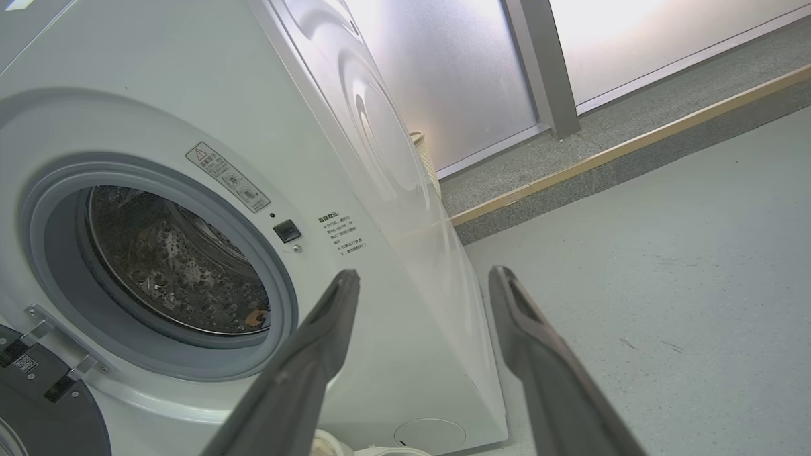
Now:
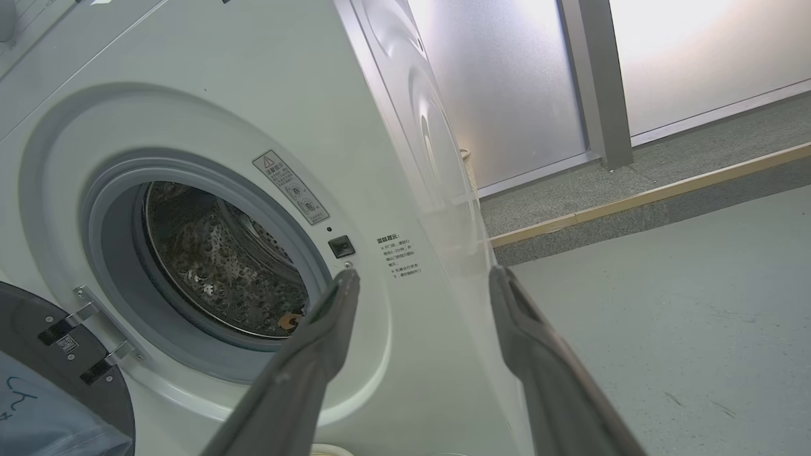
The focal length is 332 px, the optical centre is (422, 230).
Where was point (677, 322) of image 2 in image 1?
[628, 274]
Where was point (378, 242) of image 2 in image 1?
[320, 221]
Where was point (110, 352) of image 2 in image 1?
[72, 367]
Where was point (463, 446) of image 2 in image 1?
[435, 409]
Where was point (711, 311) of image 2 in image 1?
[658, 259]
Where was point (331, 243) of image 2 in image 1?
[277, 229]
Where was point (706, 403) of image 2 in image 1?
[657, 343]
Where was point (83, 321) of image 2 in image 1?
[39, 339]
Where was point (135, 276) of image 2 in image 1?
[87, 288]
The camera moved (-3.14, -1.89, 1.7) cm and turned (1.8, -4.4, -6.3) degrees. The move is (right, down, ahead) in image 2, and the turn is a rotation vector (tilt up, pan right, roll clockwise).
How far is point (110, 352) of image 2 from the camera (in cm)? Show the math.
In image 1: (72, 367)
Lens distortion: too large to triangulate
Depth by eye ≈ 44.7 cm
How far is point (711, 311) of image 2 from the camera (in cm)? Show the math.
In image 1: (658, 259)
Lens distortion: too large to triangulate
Depth by eye ≈ 64.9 cm
